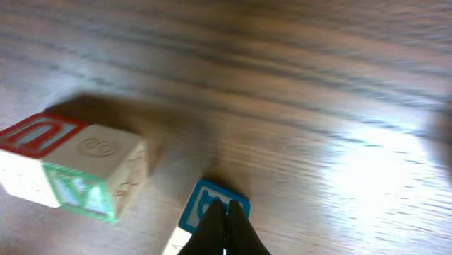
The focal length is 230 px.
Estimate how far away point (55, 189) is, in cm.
9.6
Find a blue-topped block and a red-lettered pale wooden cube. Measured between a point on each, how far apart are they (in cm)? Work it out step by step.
Blue-topped block: pixel (207, 191), depth ≈ 11.1 cm
Red-lettered pale wooden cube: pixel (35, 137), depth ≈ 10.1 cm
Offset in the image plane ≈ 8.0 cm
Depth offset = 11.1 − 10.1 = 1.0 cm
Total distance = √(offset in the image plane² + depth offset²) = √(8.0² + 1.0²) = 8.1 cm
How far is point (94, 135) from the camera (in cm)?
10.5
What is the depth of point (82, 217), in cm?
16.9
